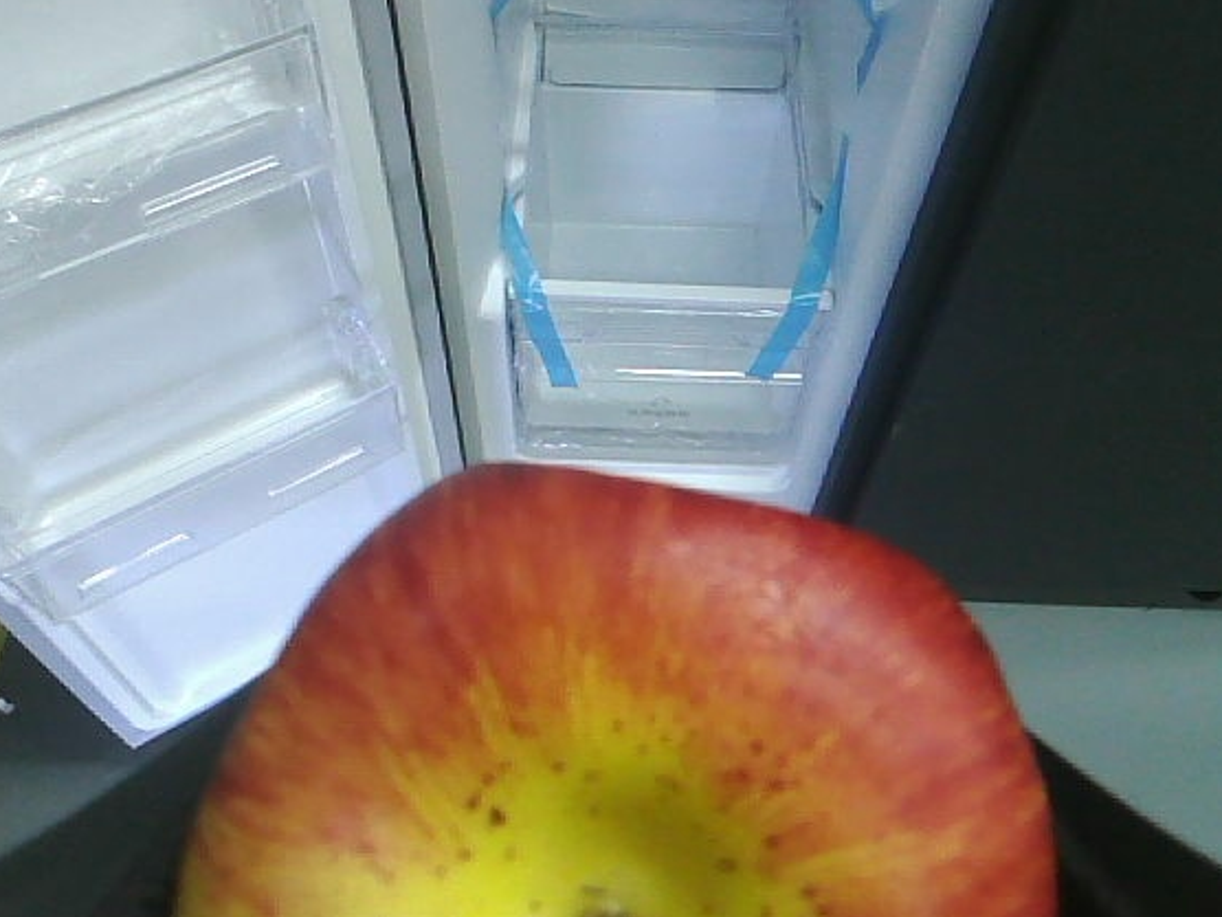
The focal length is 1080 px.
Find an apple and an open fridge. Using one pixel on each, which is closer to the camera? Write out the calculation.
Apple: pixel (620, 755), depth: about 8.3 cm
Open fridge: pixel (667, 181), depth: about 125.1 cm
Comparison: 8.3 < 125.1
Closer to the camera: apple
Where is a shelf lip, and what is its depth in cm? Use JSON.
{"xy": [667, 293], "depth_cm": 96.7}
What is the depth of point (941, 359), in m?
0.853
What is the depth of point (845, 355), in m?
0.989
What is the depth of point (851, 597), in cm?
8.8
